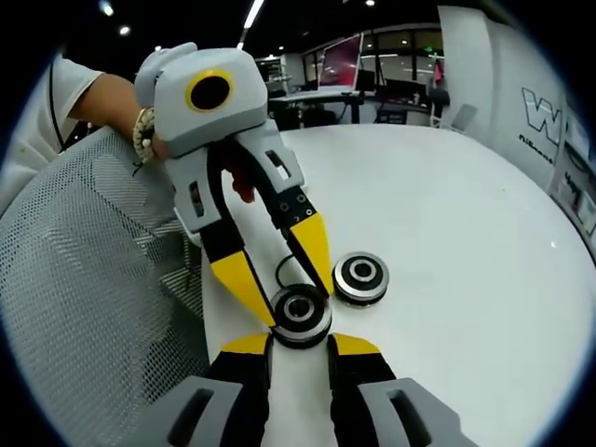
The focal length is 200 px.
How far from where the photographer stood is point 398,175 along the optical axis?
0.939 feet

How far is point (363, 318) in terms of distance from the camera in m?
0.131

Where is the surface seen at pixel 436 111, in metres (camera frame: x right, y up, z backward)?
(1.608, 1.486, -1.557)

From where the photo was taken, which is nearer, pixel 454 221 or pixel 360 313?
pixel 360 313

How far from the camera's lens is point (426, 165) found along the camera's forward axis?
326 millimetres

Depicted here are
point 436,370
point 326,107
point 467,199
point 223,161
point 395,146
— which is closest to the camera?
point 436,370

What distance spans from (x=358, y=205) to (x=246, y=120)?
162 millimetres

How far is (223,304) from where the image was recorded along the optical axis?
0.146 m

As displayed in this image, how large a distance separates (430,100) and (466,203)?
236.7 cm

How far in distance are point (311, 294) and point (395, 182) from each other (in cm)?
23.0

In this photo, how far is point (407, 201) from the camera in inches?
9.15

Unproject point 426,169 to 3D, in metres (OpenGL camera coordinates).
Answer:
(0.244, 0.129, -0.308)

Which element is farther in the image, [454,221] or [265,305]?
[454,221]

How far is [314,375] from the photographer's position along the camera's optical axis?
0.341 ft

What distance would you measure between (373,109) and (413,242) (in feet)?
6.790

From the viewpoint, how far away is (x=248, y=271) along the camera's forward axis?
0.105m

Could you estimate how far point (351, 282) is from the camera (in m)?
0.134
